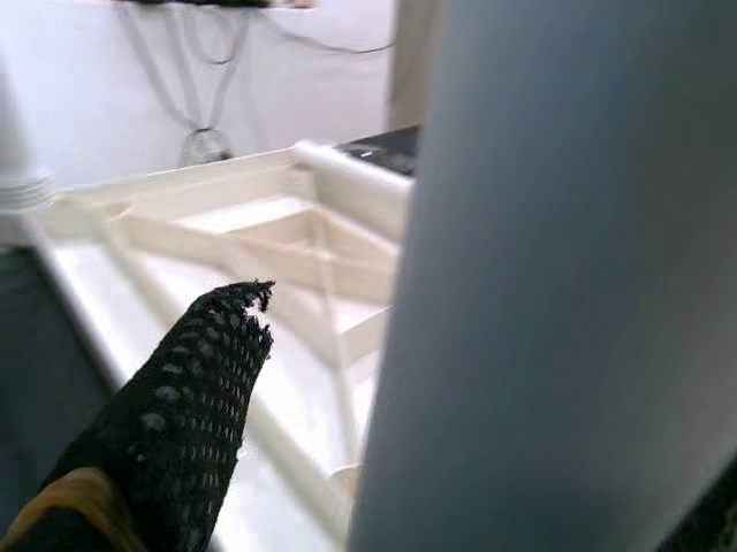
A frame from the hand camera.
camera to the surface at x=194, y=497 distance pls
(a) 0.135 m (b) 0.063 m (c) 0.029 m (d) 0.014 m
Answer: b
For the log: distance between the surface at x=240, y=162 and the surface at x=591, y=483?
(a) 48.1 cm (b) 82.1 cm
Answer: a
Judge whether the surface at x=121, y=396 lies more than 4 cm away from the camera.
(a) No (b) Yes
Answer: b
